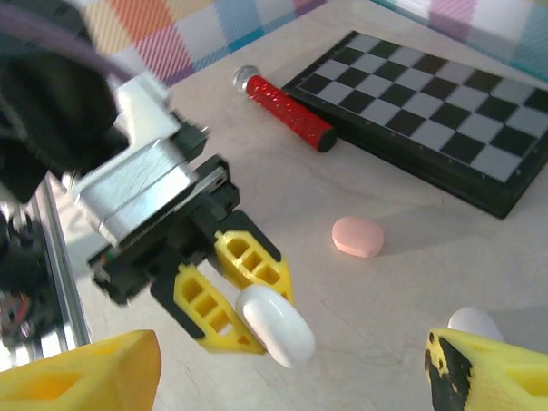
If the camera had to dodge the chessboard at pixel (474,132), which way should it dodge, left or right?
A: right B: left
B

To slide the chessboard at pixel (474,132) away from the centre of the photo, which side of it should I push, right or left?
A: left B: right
A

